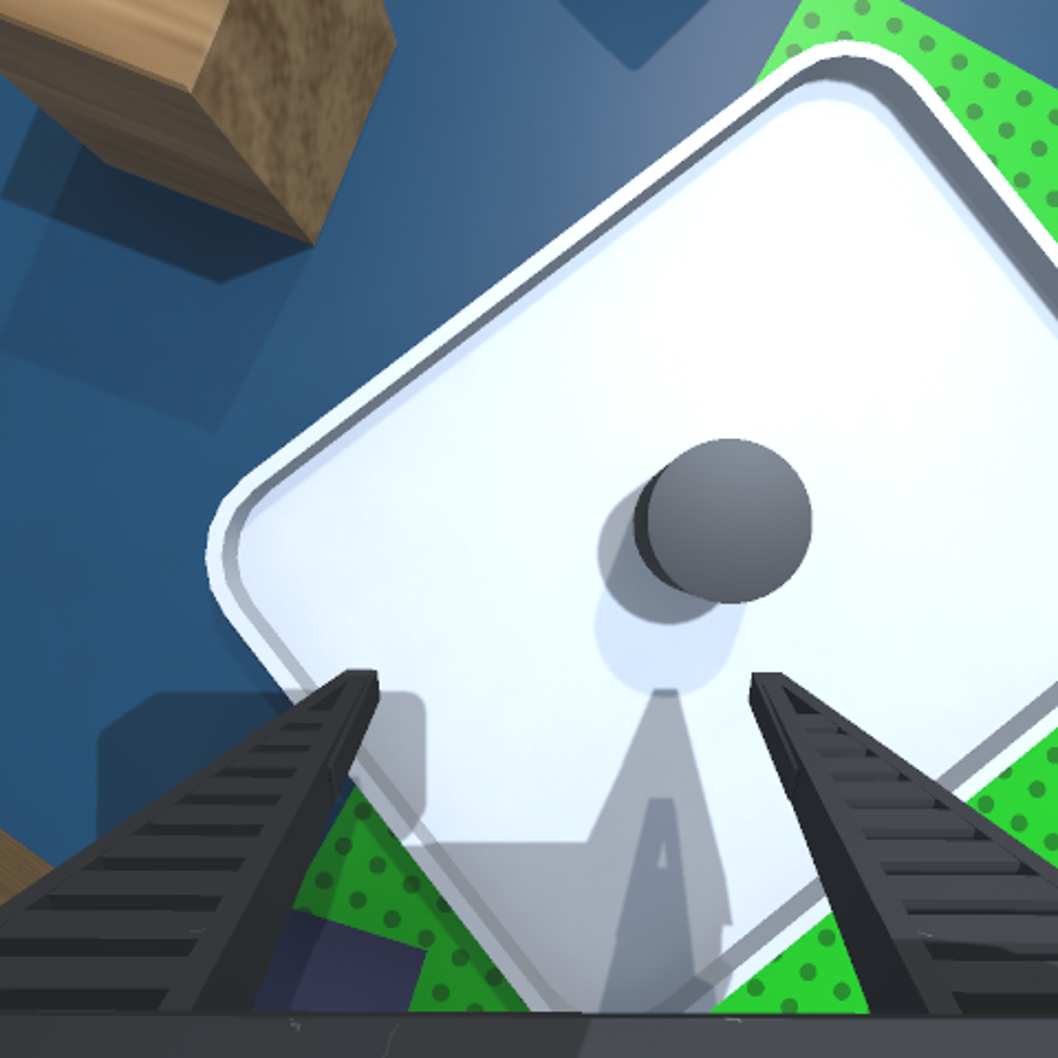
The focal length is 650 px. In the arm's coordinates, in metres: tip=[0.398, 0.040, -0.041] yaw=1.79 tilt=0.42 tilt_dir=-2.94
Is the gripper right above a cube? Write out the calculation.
Cube: at (199, 89)
Spot straight below the gripper: (563, 651)
Offset right in the image ≈ -0.066 m
Offset up in the image ≈ 0.108 m
Image right, in the arm's axes = (cos(yaw), sin(yaw)) = (cos(1.79), sin(1.79)) = (-0.217, 0.976)
Image up, in the arm's axes = (-sin(yaw), cos(yaw)) = (-0.976, -0.217)
Move = offset right × image right + offset up × image up = -0.066 × (-0.217, 0.976) + 0.108 × (-0.976, -0.217) = (-0.091, -0.088) m
New position = tip + move = (0.398, 0.040) + (-0.091, -0.088) = (0.307, -0.048) m
Length of the move = √((-0.091)² + (-0.088)²) = 0.127 m
Lined up (within 0.02 m)? 0.127 ≥ 0.02, so no
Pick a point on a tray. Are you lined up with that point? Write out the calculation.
Tray: at (627, 691)
Spot straight below the gripper: (563, 651)
Offset right in the image ≈ 0.016 m
Offset up in the image ≈ -0.011 m
Image right, in the arm's axes = (cos(yaw), sin(yaw)) = (cos(1.79), sin(1.79)) = (-0.217, 0.976)
Image up, in the arm's axes = (-sin(yaw), cos(yaw)) = (-0.976, -0.217)
Move = offset right × image right + offset up × image up = 0.016 × (-0.217, 0.976) + (-0.011) × (-0.976, -0.217) = (0.007, 0.018) m
New position = tip + move = (0.398, 0.040) + (0.007, 0.018) = (0.405, 0.058) m
Length of the move = √(0.007² + 0.018²) = 0.019 m
Lined up (within 0.02 m)? 0.019 < 0.02, so yes
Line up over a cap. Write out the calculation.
Cap: at (724, 521)
Spot straight below the gripper: (563, 651)
Offset right in the image ≈ 0.034 m
Offset up in the image ≈ 0.032 m
Image right, in the arm's axes = (cos(yaw), sin(yaw)) = (cos(1.79), sin(1.79)) = (-0.217, 0.976)
Image up, in the arm's axes = (-sin(yaw), cos(yaw)) = (-0.976, -0.217)
Move = offset right × image right + offset up × image up = 0.034 × (-0.217, 0.976) + 0.032 × (-0.976, -0.217) = (-0.039, 0.026) m
New position = tip + move = (0.398, 0.040) + (-0.039, 0.026) = (0.359, 0.066) m
Length of the move = √((-0.039)² + 0.026²) = 0.047 m
Already lined up (within 0.02 m)? 0.047 ≥ 0.02, so no
